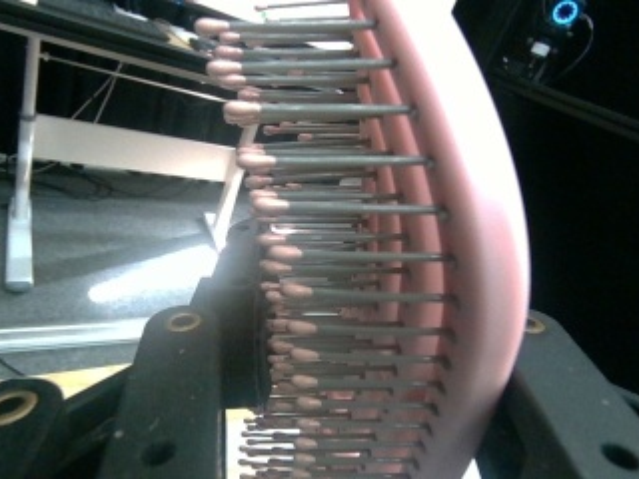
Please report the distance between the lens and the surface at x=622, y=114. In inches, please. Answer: About 41.4 inches
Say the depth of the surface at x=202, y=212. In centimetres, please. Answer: About 197.7 centimetres
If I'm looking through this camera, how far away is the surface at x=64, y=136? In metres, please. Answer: About 1.371 metres
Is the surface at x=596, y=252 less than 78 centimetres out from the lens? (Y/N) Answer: N
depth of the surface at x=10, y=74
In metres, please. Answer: About 1.445 metres
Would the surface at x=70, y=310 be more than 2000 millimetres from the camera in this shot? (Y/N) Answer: N
